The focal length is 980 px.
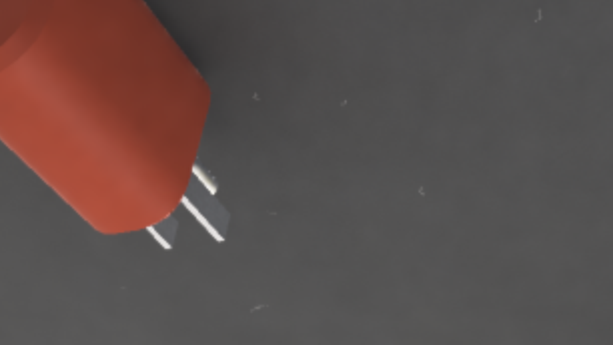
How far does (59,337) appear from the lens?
1.020ft

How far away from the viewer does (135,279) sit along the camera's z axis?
271mm

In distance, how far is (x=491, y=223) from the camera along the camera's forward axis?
0.223 meters

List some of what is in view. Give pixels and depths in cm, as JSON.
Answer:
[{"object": "plug", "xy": [83, 81], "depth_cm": 15.5}]

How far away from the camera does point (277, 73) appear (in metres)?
0.193

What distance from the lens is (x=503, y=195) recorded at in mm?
214

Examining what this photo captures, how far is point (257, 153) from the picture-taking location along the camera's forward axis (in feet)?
0.705

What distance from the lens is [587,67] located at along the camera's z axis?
180 mm
